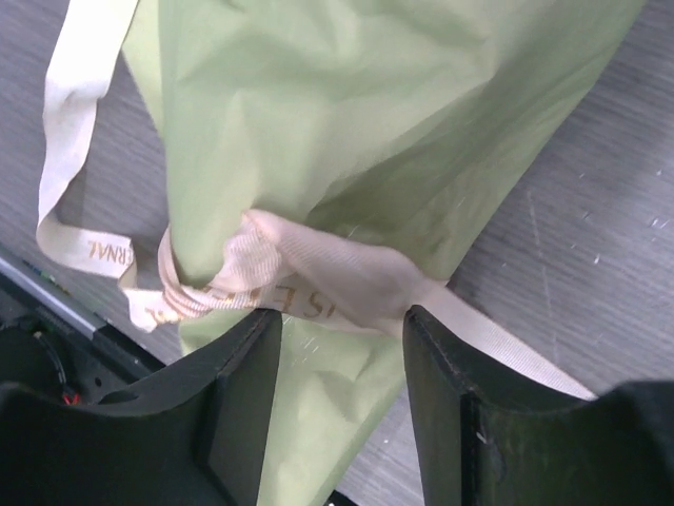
**Question:** How far is the spot at (276,348) from where the picture was taken (millimeters)? No need to be exact.
**Answer:** 138 mm

**Question:** Can you tell me which is farther away, the spot at (161,341) or the spot at (666,350)?
**Answer:** the spot at (161,341)

**Question:** Which has the larger distance to the camera, the spot at (571,237) or the spot at (399,277)?
**Answer:** the spot at (571,237)

